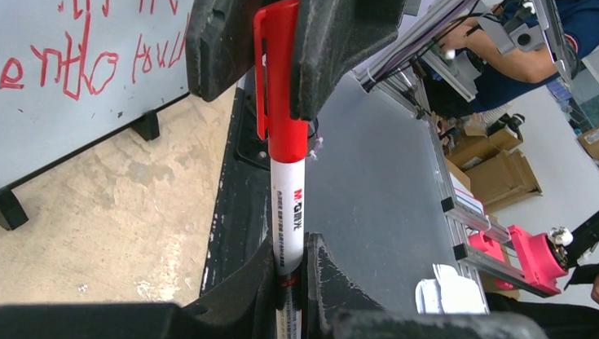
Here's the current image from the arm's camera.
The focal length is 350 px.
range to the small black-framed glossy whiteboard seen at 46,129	275 millimetres
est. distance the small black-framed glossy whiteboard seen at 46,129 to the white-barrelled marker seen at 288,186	257 millimetres
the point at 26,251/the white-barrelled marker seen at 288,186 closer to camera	The white-barrelled marker seen at 288,186
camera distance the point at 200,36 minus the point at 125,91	-264 millimetres
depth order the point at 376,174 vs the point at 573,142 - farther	The point at 573,142
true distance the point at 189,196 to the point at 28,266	151 millimetres
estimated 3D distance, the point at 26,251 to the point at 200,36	296 millimetres
